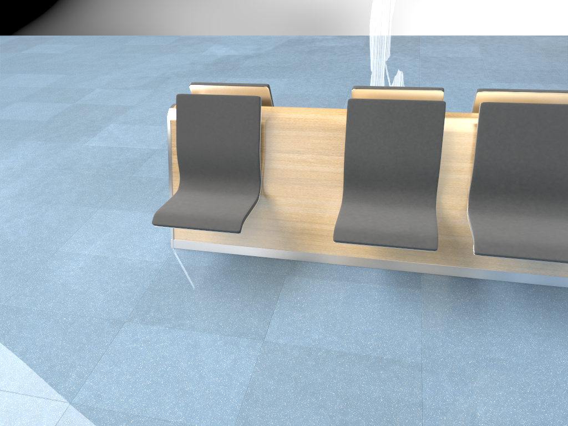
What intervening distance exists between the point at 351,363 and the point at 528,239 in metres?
0.99

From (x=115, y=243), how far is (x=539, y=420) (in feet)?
8.12

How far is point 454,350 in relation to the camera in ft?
7.43

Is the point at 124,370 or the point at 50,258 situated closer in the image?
the point at 124,370

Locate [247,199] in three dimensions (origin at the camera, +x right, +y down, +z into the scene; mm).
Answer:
(-206, -76, 2749)

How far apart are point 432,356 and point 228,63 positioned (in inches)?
201

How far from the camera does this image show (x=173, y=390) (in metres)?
2.16

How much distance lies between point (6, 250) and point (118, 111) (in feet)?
7.86

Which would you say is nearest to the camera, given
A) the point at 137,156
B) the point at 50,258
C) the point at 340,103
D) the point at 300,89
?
the point at 50,258

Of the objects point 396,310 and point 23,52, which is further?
point 23,52

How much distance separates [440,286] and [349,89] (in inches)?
126

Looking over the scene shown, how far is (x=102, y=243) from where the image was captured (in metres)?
3.13

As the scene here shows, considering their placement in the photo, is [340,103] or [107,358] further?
[340,103]

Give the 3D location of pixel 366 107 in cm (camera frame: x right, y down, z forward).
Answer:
(43, -55, 254)

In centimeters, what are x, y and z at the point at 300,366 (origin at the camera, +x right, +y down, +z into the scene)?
(8, 70, 223)

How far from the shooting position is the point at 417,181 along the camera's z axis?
258cm

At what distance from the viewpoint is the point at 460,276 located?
8.80 feet

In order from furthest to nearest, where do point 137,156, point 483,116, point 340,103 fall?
point 340,103
point 137,156
point 483,116

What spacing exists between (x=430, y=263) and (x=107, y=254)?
192cm

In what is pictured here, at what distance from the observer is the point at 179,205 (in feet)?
8.85

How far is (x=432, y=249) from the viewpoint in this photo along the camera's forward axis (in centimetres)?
229

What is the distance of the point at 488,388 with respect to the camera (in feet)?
6.83

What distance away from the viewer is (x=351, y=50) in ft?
21.8
